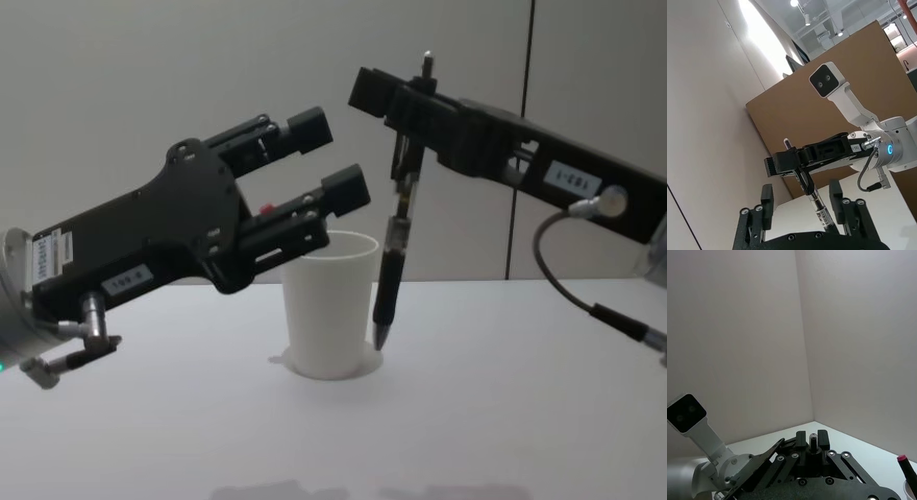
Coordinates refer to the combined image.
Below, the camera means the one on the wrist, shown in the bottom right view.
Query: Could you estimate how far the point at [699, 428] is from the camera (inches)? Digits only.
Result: 11.2
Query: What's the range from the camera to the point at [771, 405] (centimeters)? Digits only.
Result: 87.7
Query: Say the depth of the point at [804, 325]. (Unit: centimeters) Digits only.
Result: 90.1
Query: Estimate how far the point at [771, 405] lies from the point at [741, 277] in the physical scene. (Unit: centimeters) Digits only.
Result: 51.4
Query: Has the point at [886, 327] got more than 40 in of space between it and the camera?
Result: no
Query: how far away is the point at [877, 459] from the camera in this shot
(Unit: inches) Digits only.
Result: 22.5
